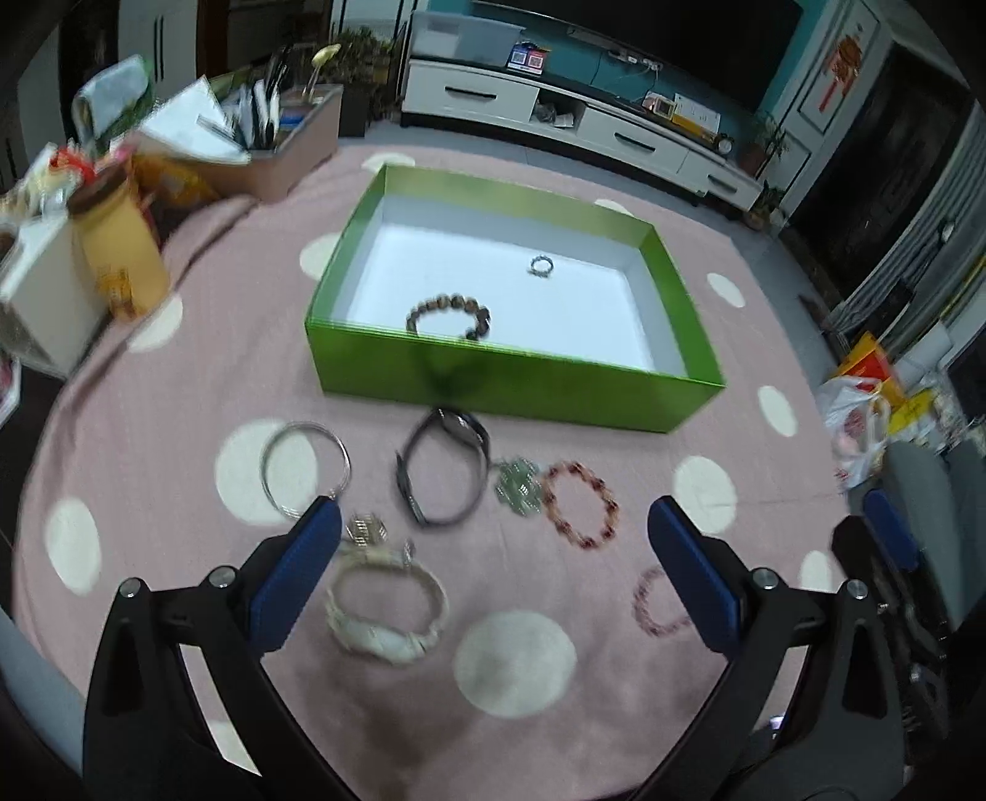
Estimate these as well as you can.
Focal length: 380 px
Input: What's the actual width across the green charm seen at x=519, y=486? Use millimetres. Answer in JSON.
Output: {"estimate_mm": 31}
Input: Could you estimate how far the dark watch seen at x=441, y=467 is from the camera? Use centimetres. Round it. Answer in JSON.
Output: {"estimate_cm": 24}
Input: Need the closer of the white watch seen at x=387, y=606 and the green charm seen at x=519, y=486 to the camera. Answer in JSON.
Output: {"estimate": "white watch"}
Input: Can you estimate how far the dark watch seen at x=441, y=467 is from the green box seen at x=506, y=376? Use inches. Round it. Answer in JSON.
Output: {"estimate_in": 3}
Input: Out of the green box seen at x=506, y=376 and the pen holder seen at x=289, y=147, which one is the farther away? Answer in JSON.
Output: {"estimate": "pen holder"}
